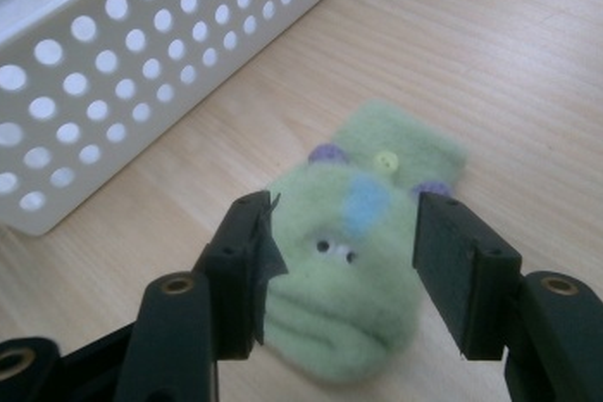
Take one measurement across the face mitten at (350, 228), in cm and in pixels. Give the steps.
True size ≈ 12.1 cm
Edges: (309, 373), (386, 106)
Size in pixels = sqrt((386 - 309)^2 + (373 - 106)^2) = 278 px
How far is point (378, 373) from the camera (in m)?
0.138
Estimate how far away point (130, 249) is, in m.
0.170
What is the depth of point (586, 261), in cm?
15.1
